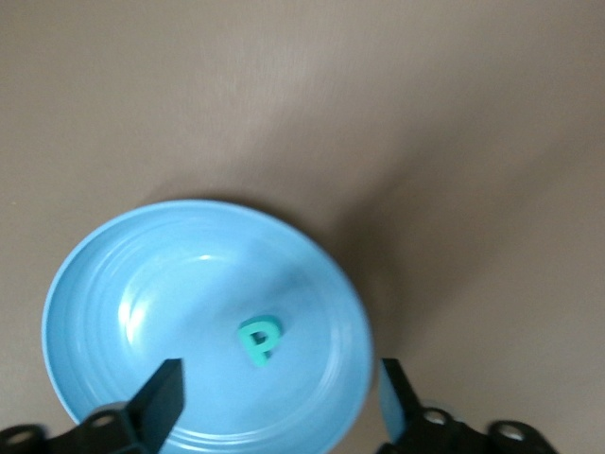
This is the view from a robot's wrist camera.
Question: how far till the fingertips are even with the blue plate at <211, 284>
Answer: About 6.5 centimetres.

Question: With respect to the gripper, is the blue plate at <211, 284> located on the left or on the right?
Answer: Left.

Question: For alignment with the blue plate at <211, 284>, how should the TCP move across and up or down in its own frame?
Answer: Left 4.8 centimetres; up 2.4 centimetres.

